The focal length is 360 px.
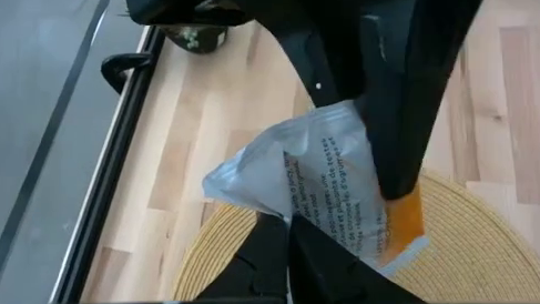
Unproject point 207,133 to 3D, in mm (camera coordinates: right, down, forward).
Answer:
(-80, -23, 459)

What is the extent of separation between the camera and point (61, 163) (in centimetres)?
160.6

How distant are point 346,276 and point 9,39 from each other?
2.696m

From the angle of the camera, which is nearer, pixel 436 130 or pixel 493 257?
pixel 493 257

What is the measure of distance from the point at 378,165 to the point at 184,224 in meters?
0.343

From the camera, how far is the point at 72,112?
1.734 metres

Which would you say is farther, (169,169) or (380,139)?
(169,169)

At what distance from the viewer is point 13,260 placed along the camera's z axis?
1.436m

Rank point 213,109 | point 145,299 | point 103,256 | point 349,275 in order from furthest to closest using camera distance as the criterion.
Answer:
point 213,109, point 103,256, point 145,299, point 349,275

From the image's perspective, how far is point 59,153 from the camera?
163.7cm

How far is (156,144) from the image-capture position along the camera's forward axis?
0.470 meters

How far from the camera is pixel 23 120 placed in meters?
1.789

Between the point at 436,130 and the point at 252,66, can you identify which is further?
the point at 252,66

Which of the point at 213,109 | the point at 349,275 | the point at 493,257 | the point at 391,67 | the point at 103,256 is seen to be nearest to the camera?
the point at 349,275

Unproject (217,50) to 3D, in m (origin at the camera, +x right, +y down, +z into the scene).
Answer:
(-0.075, -0.145, 0.518)

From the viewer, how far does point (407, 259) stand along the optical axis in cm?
12.0

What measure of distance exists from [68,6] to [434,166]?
240.5cm

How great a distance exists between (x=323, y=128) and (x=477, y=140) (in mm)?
346

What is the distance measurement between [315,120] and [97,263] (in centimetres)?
40.7

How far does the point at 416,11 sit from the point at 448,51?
0.023 meters

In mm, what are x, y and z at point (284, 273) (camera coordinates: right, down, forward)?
(3, 24, 69)

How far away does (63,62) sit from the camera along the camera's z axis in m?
1.919

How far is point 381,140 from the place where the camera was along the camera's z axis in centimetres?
10.0
